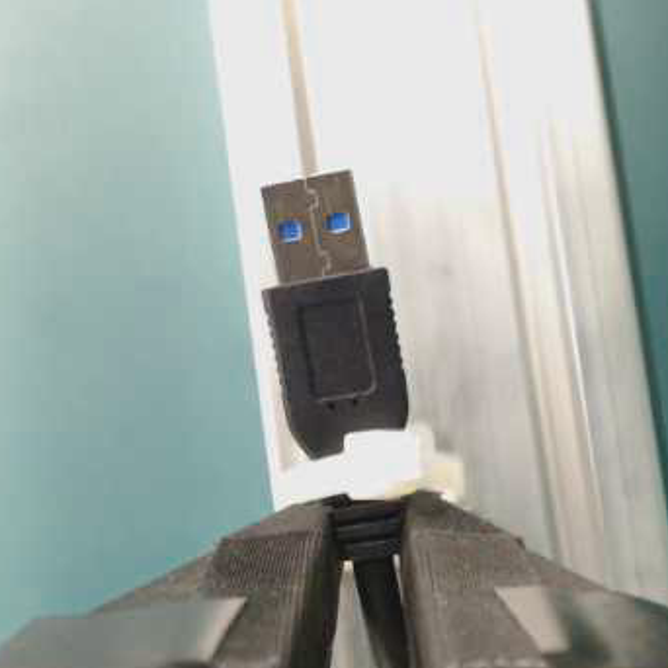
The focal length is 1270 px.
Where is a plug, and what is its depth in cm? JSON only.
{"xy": [331, 307], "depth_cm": 15.5}
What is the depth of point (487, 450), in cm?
20.3
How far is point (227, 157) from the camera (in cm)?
22.4
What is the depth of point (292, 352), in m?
0.15
